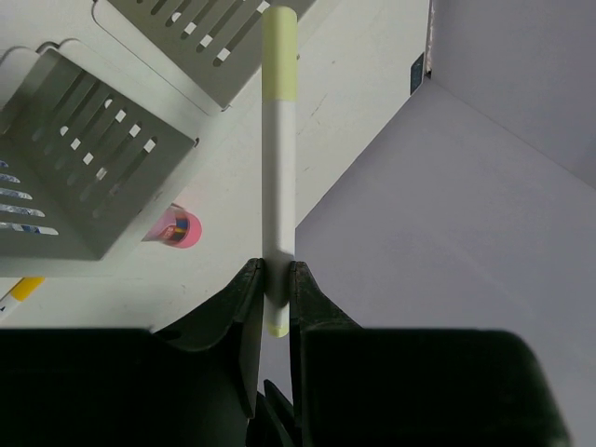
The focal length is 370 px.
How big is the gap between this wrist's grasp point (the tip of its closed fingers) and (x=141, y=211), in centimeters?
7.2

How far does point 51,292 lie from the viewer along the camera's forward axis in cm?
36.2

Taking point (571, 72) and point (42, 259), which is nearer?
point (42, 259)

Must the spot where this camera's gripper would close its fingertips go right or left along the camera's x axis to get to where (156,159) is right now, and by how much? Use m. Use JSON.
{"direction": "left", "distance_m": 0.057}

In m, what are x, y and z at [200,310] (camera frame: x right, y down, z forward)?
(-0.023, 0.021, 0.092)

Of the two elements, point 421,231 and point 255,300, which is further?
point 421,231

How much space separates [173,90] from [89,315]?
394 millimetres

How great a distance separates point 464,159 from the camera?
0.736 m

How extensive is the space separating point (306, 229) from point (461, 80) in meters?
0.425

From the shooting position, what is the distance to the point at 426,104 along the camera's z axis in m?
0.774

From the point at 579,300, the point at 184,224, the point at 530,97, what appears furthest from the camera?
the point at 579,300

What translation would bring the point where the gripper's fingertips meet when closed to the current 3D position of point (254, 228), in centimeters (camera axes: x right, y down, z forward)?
(-5.6, -1.4, 47.2)

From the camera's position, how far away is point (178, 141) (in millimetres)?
167

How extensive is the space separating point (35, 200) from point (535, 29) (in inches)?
23.15

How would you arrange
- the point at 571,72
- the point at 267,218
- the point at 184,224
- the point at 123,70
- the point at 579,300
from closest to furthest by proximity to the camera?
the point at 123,70 → the point at 267,218 → the point at 184,224 → the point at 571,72 → the point at 579,300

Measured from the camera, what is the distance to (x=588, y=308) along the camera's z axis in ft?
2.103

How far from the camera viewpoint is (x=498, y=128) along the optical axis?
72.3cm

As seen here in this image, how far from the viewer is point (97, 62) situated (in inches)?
4.24

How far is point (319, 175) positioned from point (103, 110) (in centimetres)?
50.8

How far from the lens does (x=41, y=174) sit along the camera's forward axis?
19.2 cm

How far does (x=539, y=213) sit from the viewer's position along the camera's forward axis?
683 mm

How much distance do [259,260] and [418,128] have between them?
2.371 ft

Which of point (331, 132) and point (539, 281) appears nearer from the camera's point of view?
point (331, 132)

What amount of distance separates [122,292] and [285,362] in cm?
44.7

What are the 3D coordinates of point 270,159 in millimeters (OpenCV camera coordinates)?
(-8, -25, 136)

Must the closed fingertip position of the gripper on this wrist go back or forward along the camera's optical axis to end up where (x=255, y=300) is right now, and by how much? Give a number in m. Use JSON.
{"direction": "back", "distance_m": 0.026}

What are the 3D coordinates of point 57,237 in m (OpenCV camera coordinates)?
(-0.104, 0.004, 0.161)
